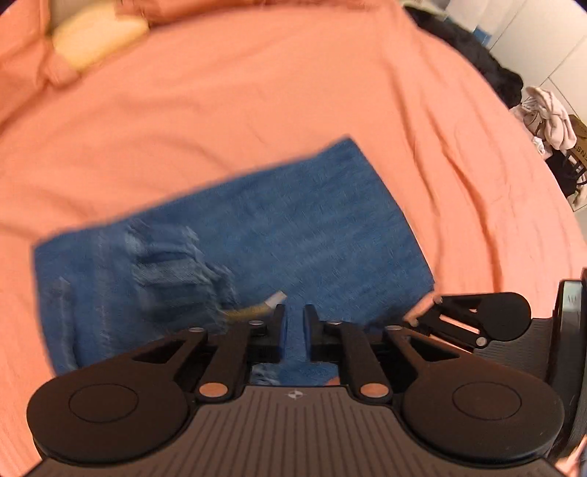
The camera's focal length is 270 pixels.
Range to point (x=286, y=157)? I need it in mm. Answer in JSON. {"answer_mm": 323}
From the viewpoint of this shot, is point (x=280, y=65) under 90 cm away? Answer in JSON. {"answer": true}
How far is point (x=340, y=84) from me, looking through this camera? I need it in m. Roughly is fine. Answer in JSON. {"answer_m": 0.39}
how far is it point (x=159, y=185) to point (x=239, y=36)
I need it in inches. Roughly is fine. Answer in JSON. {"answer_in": 14}
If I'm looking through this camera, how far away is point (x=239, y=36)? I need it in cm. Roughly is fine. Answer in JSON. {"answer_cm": 40}
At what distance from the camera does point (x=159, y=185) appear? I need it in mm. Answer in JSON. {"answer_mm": 285}
